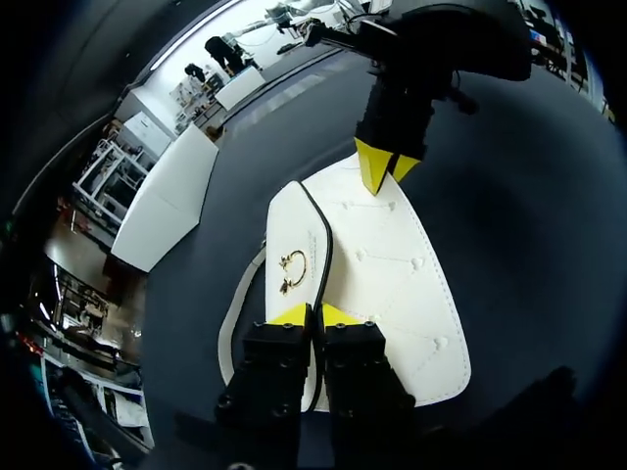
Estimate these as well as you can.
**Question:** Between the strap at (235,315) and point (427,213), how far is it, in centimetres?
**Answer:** 25.1 centimetres

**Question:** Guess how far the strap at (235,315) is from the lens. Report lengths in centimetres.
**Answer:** 23.6 centimetres

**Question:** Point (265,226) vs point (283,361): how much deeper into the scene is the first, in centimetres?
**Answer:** 22.3 centimetres

